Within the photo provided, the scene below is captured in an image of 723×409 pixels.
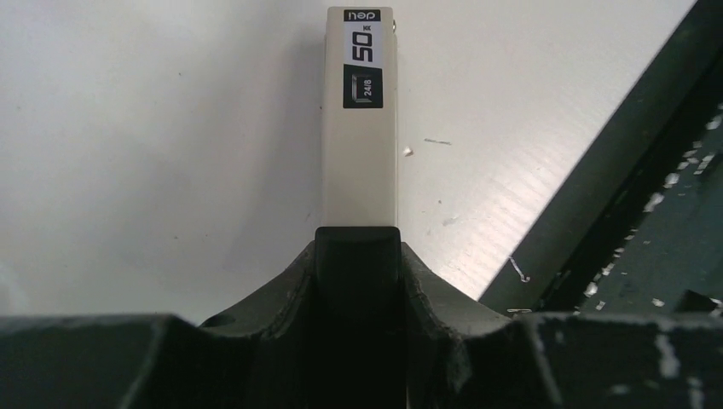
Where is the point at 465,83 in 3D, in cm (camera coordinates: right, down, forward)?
(4.8, -6.0, 17.6)

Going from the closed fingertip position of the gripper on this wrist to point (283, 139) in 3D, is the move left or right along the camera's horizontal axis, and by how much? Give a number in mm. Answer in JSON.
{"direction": "left", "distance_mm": 36}

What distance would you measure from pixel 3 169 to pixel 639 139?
30.8 centimetres

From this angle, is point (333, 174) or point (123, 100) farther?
point (123, 100)

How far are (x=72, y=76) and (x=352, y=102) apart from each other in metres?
0.15

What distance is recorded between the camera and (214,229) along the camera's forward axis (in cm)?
17.5

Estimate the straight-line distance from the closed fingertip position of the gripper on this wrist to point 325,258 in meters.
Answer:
0.04

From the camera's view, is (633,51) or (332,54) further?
(633,51)

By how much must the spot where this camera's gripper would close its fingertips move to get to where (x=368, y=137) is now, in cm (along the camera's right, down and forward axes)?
(0.3, -3.9, -3.3)

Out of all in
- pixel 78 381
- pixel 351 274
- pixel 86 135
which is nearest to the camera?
pixel 78 381

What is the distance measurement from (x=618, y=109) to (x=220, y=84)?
19.5 centimetres

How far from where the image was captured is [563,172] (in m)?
0.18

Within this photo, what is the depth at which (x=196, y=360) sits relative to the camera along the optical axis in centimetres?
3.2

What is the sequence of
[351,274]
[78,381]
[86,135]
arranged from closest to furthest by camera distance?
[78,381], [351,274], [86,135]

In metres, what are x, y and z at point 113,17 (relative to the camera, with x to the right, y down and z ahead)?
(-0.119, -0.090, 0.173)

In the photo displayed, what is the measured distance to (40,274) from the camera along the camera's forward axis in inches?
6.83

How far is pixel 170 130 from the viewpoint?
17.4 centimetres

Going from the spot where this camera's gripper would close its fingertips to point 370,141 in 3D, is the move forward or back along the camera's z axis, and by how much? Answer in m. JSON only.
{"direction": "back", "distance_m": 0.034}

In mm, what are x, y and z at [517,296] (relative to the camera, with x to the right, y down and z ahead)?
(76, 44, 181)

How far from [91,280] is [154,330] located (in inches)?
7.12

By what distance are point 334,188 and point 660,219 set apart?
0.17 meters

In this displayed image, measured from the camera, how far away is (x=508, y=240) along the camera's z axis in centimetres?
17.8

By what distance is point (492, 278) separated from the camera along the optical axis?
17.8 cm

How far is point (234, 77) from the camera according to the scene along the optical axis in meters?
0.17

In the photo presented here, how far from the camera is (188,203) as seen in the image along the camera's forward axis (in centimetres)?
17.4

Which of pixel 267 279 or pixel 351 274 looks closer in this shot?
pixel 351 274

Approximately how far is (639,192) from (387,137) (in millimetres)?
145
